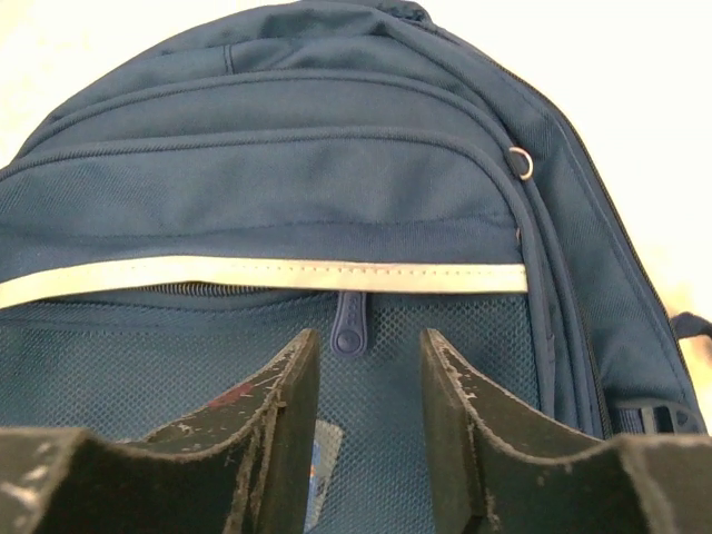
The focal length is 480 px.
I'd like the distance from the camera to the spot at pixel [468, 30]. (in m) It's about 0.322 metres away.
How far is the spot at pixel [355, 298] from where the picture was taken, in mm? It's roughly 169 millimetres from the lens.
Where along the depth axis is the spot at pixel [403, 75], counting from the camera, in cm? Approximately 19.5 centimetres.
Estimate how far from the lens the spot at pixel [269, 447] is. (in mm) Depth: 78 millimetres.
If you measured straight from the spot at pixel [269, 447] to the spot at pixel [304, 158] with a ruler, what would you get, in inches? I get 4.5 inches.
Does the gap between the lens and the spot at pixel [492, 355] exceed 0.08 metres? yes
